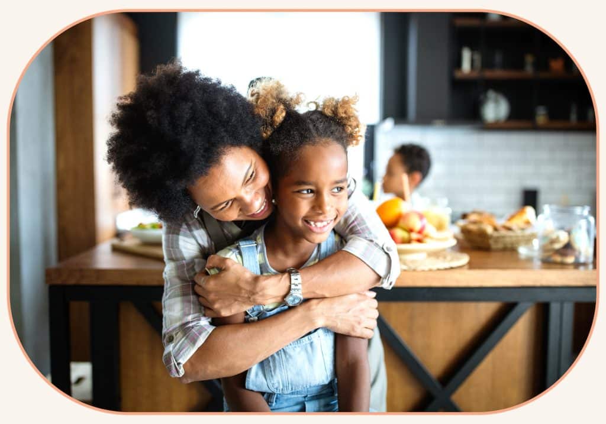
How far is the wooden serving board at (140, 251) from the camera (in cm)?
147.1
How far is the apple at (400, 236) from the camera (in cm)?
126.1
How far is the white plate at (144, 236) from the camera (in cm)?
152.1
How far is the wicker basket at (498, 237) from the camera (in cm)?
147.2
